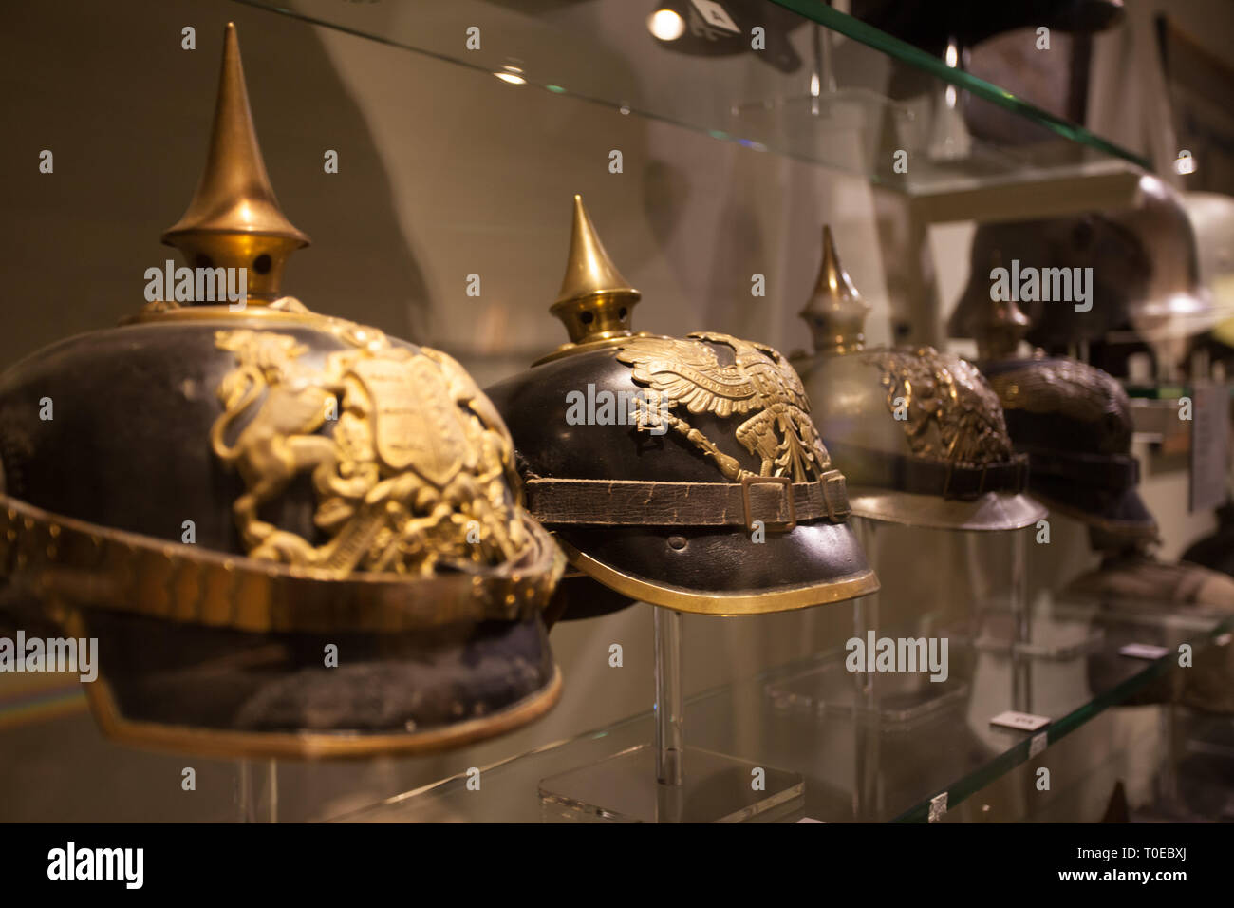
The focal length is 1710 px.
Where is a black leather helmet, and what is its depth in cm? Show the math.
Location: (678, 459)
Endpoints: (551, 311), (837, 599)
Size in pixels = sqrt((837 - 551)^2 + (599 - 311)^2) = 406 px
Real size: about 24.1 cm
Depth = focal length * real size / size in pixels = 1710 * 24.1 / 406 = 101.5 cm
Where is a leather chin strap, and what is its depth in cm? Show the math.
Location: (689, 501)
Endpoints: (529, 501), (847, 501)
Size in pixels = 847 - 529 = 318 px
Real size: about 18.7 cm
Depth = focal length * real size / size in pixels = 1710 * 18.7 / 318 = 100.6 cm
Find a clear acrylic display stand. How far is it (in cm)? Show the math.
Location: (670, 767)
Endpoints: (542, 780), (798, 775)
Size in pixels = sqrt((798 - 542)^2 + (780 - 775)^2) = 256 px
Real size: about 16.6 cm
Depth = focal length * real size / size in pixels = 1710 * 16.6 / 256 = 110.9 cm
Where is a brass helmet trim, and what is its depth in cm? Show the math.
Location: (308, 740)
Endpoints: (105, 732), (560, 695)
Size in pixels = sqrt((560 - 105)^2 + (732 - 695)^2) = 457 px
Real size: about 21.1 cm
Depth = focal length * real size / size in pixels = 1710 * 21.1 / 457 = 79.0 cm
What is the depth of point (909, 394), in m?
1.26
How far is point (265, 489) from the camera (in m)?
0.81
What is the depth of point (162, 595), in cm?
79.7
